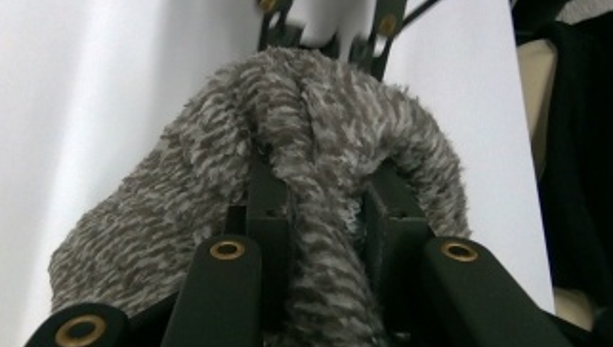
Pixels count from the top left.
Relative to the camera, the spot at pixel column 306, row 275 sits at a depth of 7.7 cm.
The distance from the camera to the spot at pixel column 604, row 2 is 103.3 cm.
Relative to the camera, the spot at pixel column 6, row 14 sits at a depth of 19.8 cm.
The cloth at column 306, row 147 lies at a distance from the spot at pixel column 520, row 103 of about 16.1 cm.
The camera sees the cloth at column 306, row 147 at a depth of 8.7 cm.
